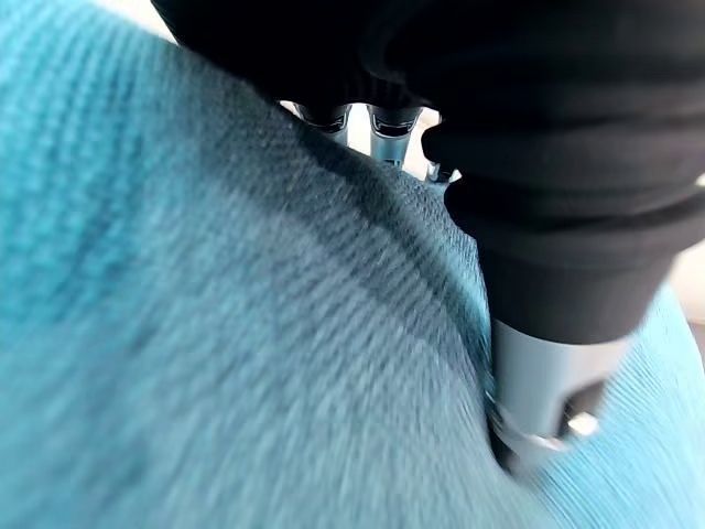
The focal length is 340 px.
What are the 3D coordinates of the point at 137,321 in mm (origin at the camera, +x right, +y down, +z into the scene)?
(-33, 5, 51)

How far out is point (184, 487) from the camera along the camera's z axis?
44 millimetres

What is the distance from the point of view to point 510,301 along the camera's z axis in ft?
0.220

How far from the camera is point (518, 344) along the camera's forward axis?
0.071 m

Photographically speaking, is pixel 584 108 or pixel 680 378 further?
pixel 680 378

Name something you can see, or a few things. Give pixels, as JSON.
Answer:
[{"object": "blue cloth", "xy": [220, 330]}]

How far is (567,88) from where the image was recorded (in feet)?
0.148

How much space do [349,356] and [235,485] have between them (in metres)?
0.029

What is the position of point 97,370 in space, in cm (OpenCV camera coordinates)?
(-3.3, 1.1, 4.4)

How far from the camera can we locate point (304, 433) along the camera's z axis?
5.7 centimetres

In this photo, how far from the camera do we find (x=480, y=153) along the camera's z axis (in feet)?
0.189

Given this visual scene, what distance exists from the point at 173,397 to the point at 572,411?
78 millimetres

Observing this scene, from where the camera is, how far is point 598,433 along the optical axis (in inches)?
3.74

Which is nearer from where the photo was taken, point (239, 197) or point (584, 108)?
point (584, 108)

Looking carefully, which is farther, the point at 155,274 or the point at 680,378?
the point at 680,378

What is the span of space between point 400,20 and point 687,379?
14.6cm

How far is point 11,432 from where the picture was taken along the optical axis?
0.125 feet

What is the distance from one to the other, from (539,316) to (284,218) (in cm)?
5.7
